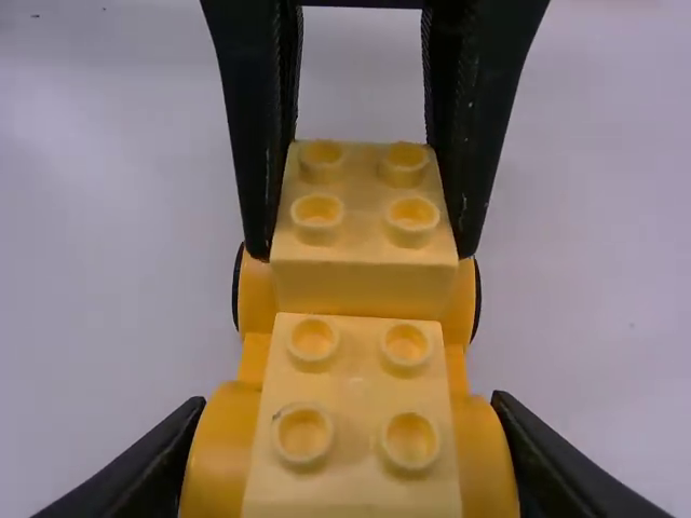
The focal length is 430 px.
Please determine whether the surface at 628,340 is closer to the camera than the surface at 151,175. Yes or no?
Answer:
Yes
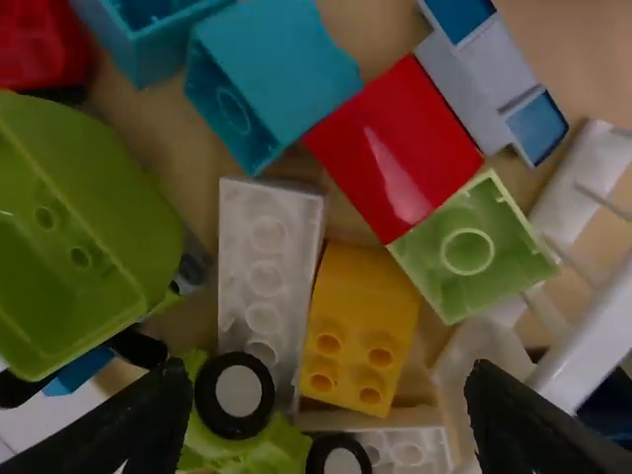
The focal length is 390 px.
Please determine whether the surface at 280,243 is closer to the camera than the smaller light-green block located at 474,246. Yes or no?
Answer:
No
